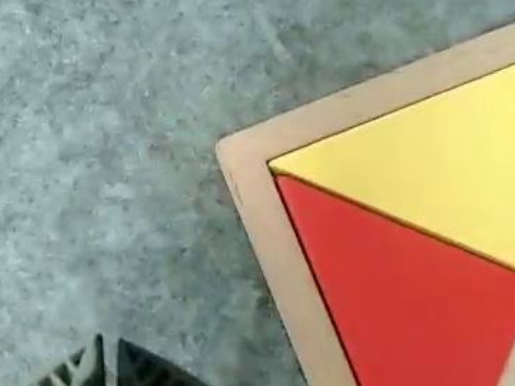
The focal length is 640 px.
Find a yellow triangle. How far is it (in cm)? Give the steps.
Location: (461, 167)
Endpoints: (444, 91), (514, 269)
Size in pixels = √((514 − 444)² + (269 − 91)²) = 191 px
True size ≈ 4.8 cm
Distance from the camera = focal length × true size / size in pixels = 640 × 4.8 / 191 = 16.1 cm
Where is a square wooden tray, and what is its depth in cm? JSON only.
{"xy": [305, 287], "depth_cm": 16.2}
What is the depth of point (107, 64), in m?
0.177
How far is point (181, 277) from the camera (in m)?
0.169
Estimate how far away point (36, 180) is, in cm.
17.4
